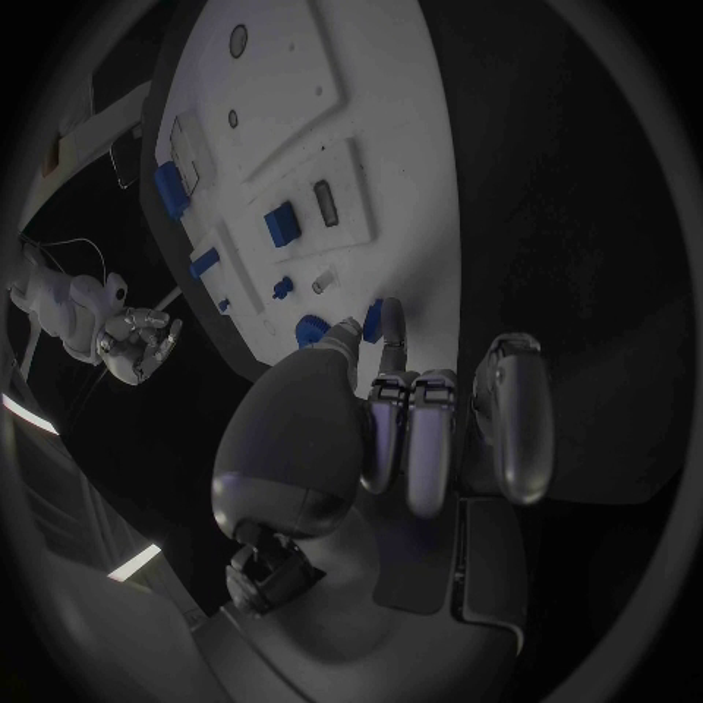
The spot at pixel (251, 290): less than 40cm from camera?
Yes
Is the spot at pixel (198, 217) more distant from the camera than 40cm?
No
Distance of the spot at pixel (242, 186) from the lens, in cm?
14.5
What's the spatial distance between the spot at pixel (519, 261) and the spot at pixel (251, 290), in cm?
26.9
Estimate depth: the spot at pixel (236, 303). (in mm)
257
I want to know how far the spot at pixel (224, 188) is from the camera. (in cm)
15.5
